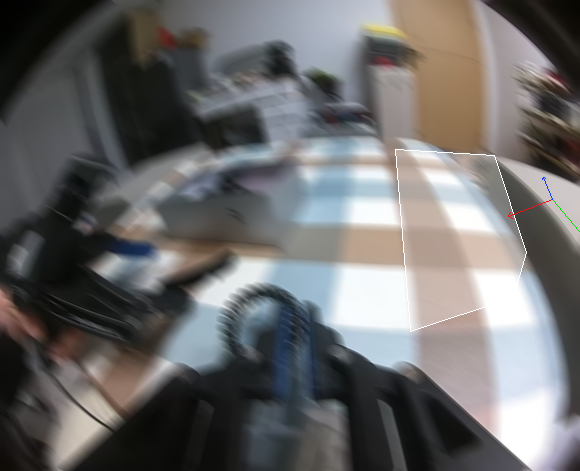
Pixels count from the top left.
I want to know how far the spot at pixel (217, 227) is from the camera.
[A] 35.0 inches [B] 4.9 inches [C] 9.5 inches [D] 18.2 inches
C
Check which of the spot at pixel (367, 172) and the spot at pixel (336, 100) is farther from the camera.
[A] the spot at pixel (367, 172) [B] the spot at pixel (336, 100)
B
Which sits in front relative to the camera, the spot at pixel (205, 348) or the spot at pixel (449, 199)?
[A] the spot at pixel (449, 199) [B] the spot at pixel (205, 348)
B
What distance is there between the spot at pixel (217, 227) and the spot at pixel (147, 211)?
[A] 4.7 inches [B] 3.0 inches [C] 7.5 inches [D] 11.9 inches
D
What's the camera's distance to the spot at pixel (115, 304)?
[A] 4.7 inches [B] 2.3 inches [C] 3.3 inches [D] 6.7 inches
A
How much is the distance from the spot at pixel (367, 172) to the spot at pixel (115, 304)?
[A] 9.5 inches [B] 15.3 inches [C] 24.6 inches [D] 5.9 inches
B
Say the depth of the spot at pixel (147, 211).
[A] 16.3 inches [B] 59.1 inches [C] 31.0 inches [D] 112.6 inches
A
